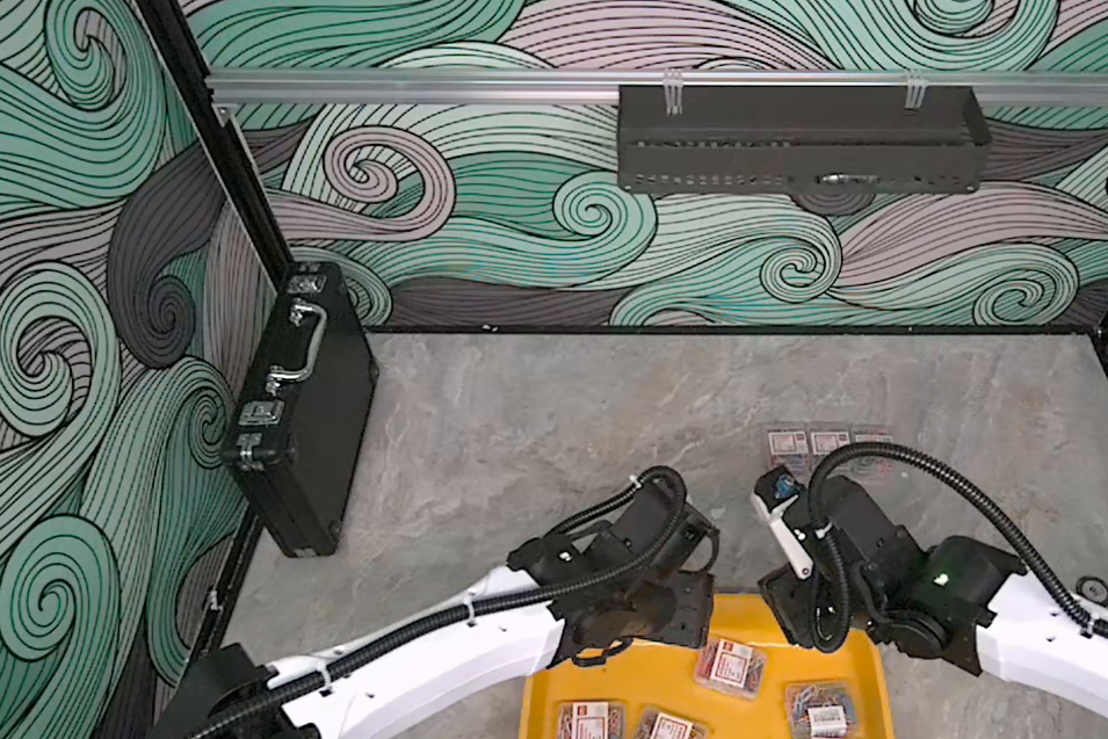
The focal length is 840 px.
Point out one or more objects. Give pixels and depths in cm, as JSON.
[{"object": "paper clip box four", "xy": [587, 730], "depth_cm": 84.0}, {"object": "paper clip box nine", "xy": [816, 709], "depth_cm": 85.5}, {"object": "black briefcase with metal handle", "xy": [295, 441], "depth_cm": 86.6}]
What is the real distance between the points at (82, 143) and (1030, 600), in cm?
91.1
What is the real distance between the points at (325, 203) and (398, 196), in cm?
9.9
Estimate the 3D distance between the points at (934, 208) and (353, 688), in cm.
94.3
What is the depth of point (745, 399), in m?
1.157
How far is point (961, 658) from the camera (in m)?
0.562
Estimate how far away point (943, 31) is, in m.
0.940
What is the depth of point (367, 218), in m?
1.137
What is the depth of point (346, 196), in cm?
110.8
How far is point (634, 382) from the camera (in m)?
1.179
